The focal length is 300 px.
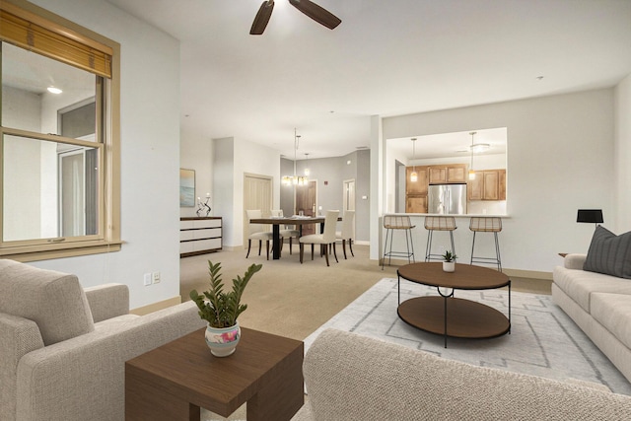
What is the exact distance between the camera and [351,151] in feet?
29.6

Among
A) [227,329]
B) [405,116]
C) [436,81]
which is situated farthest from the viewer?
[405,116]

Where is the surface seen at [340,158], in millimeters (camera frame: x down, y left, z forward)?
(-1697, -816, 9680)

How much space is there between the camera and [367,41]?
10.3ft

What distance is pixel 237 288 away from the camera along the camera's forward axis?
1.05m

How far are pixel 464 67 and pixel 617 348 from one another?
10.4 feet

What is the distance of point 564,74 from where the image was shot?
150 inches

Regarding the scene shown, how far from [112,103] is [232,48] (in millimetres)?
1375

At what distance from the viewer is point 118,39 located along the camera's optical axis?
265 cm

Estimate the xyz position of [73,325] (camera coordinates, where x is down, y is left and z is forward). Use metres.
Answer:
(0.44, 0.92, 1.13)

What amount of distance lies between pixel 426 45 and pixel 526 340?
2.97m

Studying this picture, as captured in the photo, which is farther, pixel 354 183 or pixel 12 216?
pixel 354 183

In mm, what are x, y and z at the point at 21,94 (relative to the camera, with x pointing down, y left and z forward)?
(-848, 2146, 2174)

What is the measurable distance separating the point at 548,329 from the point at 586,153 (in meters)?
3.27

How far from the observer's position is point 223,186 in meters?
7.43

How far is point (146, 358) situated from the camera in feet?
3.43

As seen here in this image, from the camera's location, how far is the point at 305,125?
634 centimetres

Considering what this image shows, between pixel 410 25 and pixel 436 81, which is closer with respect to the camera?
pixel 410 25

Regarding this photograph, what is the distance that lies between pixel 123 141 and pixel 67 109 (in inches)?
17.4

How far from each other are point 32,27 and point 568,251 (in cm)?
657

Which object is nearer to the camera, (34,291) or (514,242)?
(34,291)

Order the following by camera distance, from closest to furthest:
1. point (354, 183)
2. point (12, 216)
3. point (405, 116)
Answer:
point (12, 216) < point (405, 116) < point (354, 183)

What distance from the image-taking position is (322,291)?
12.4ft
